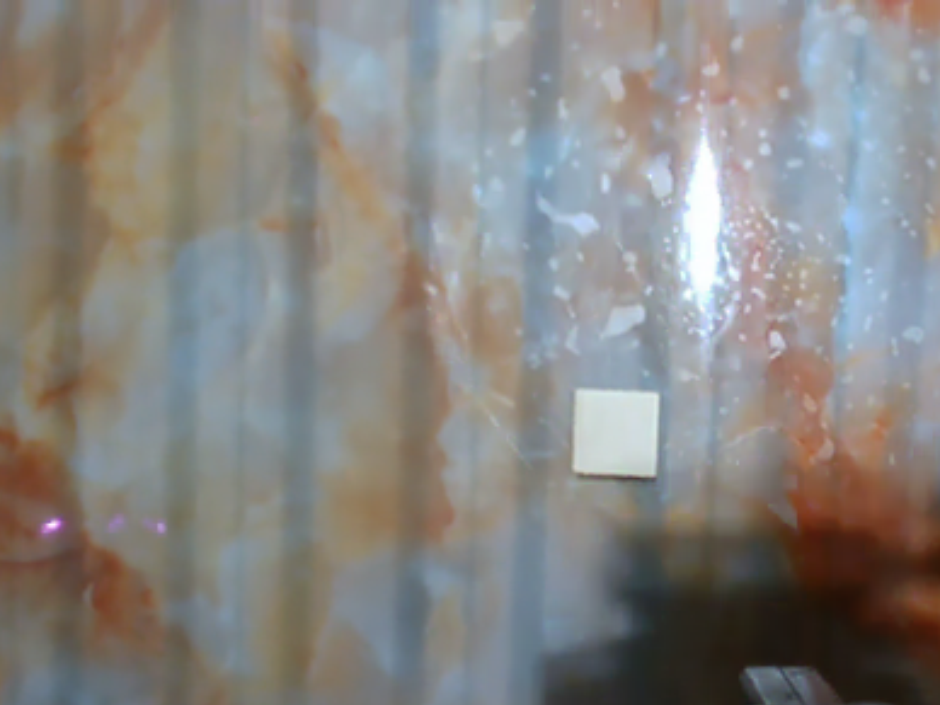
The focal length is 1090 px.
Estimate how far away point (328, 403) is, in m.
0.419
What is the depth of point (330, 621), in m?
0.426
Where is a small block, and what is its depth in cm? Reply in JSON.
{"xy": [616, 434], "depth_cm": 38.4}
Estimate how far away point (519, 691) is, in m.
0.423
